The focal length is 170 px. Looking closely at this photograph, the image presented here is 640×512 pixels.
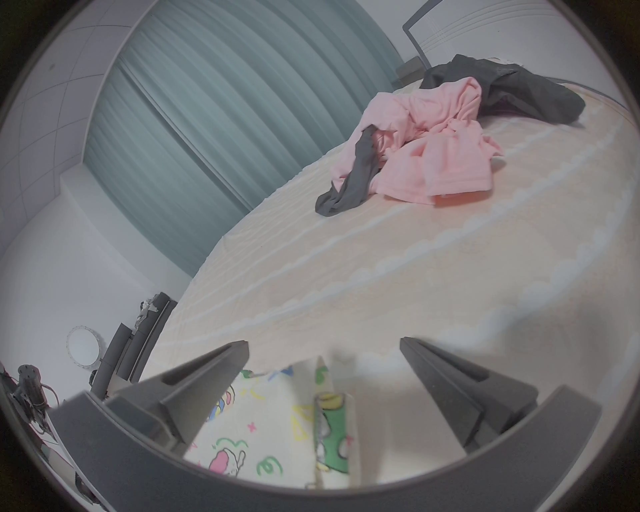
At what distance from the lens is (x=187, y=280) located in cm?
211.0

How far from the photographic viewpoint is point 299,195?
0.556 meters

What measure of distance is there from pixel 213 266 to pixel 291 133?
1090 millimetres

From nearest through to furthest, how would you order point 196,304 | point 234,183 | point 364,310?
point 364,310 → point 196,304 → point 234,183

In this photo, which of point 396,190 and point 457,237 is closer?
point 457,237

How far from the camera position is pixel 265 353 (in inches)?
6.40

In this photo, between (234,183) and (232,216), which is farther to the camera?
(232,216)

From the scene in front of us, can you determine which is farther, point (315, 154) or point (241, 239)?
point (315, 154)

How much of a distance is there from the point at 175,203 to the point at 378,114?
6.802 feet

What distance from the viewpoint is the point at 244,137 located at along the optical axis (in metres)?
1.130

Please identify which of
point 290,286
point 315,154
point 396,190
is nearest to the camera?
point 396,190

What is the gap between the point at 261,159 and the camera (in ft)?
4.087

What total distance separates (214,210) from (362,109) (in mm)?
1578

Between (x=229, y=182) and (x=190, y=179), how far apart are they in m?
0.426

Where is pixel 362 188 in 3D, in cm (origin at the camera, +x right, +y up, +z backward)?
(6.3, 9.9, -24.0)

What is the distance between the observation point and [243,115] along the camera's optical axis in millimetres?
1018

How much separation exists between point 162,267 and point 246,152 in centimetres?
195.6

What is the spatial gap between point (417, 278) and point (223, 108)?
5.409 feet

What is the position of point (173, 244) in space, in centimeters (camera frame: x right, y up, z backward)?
(-187.7, 15.2, -180.5)

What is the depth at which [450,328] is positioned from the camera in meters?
0.083

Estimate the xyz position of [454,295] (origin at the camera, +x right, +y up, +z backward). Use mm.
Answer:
(88, -26, -94)

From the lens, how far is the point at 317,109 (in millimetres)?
1009

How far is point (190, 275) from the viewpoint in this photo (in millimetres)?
2155
